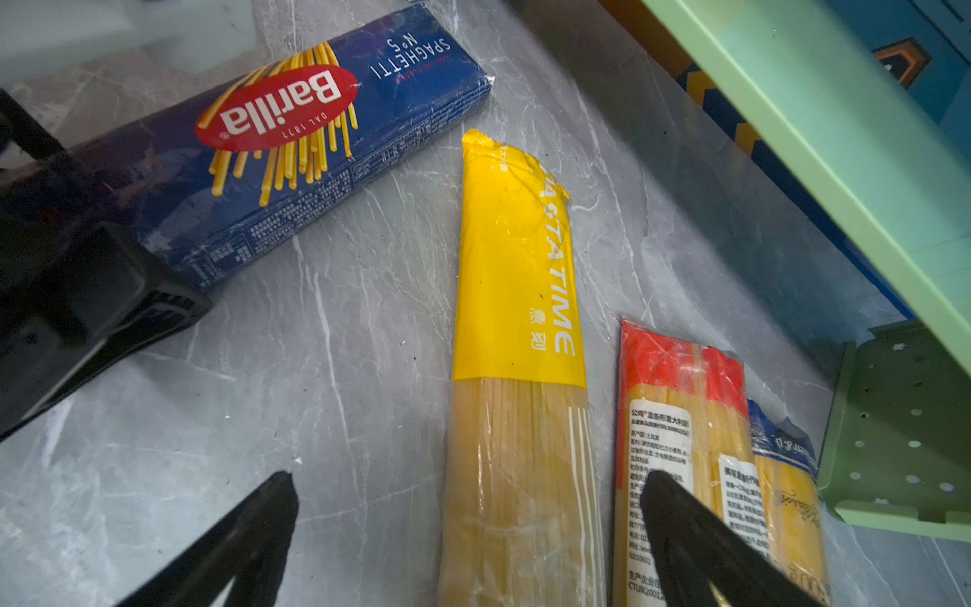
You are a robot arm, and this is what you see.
how do i move the hand so it points straight at the floor-lying dark-blue-and-yellow pack @ 220,173, left/right and up/down
Use inches.
left 4.1 in; up 2.5 in

What's the range from the camera to the floor-lying dark-blue-and-yellow pack @ 220,173 (inches)?
roughly 5.7 in

The yellow Pastatime pack @ 517,319 — depth (inches)?
roughly 7.2 in

